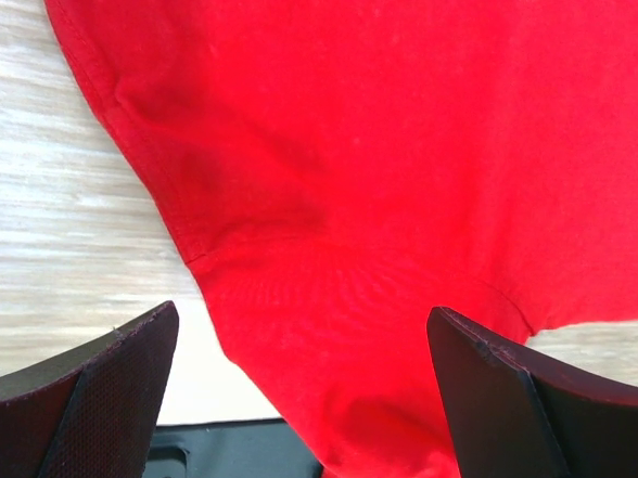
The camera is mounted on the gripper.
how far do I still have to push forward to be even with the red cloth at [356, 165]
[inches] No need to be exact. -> 3 in
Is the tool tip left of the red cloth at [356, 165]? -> Yes
